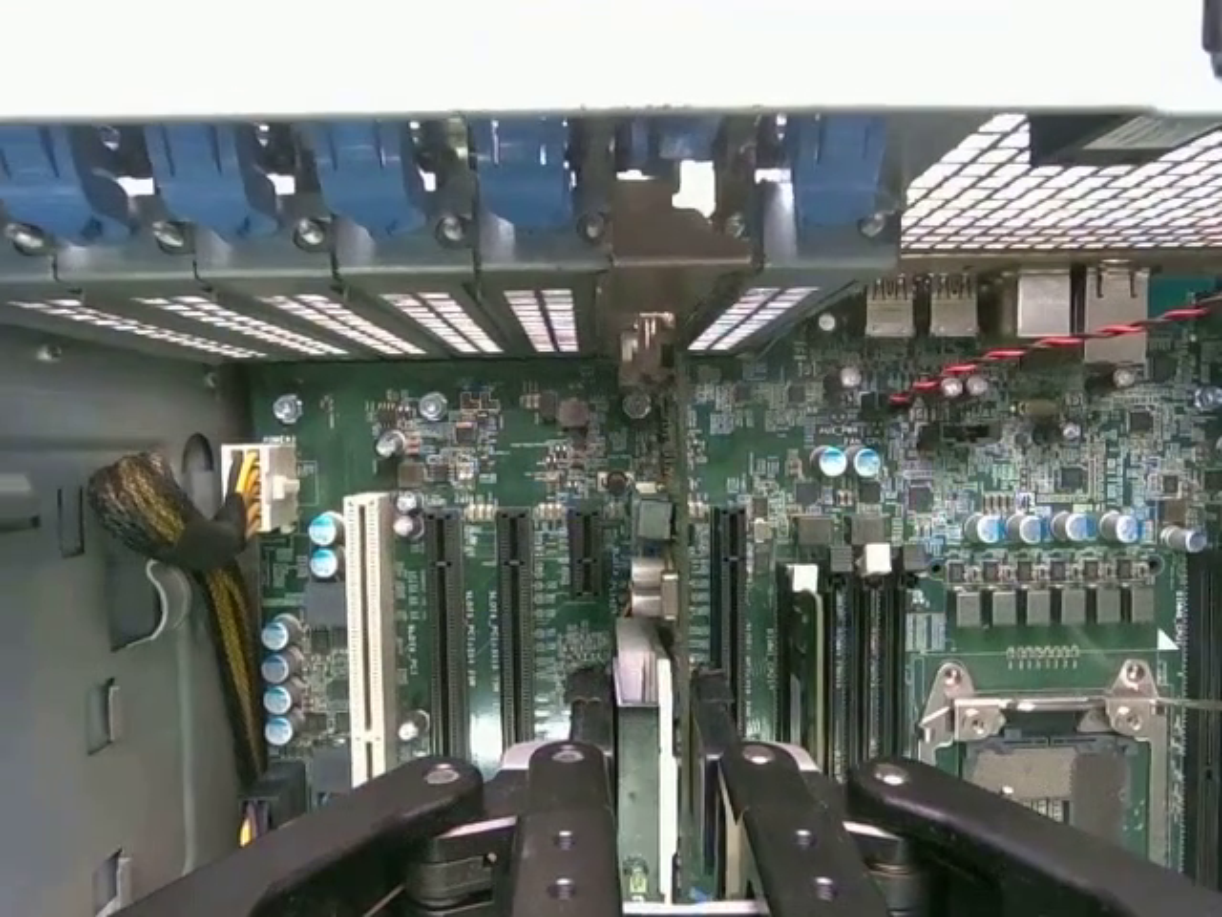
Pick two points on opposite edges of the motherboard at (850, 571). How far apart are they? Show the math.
True span ≈ 26.9 cm
Edge pixels: (282, 533), (1188, 595)
Apparent span = √((1188 − 282)² + (595 − 533)²) = 908 px
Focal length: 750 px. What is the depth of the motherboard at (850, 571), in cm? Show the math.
Depth = focal length × true span / apparent span = 750 × 26.9 / 908 = 22.2 cm
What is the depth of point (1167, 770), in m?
0.224
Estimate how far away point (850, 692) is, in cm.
21.9
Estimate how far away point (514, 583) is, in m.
0.217
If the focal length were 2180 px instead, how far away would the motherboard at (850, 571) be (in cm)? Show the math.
Depth = focal length × true span / apparent span = 2180 × 26.9 / 908 = 64.6 cm
